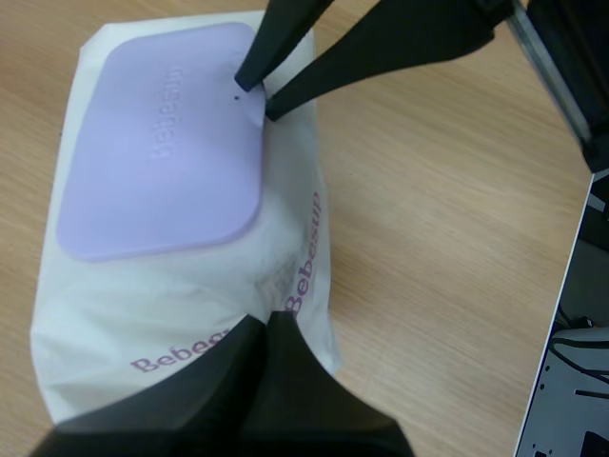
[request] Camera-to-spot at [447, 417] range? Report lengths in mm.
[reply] approx. 196 millimetres
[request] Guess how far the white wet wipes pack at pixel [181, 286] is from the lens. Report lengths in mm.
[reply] approx. 115 millimetres
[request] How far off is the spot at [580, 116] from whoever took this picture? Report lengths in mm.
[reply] approx. 104 millimetres
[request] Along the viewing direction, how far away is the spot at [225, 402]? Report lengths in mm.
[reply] approx. 70 millimetres
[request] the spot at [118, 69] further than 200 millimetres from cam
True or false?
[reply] false
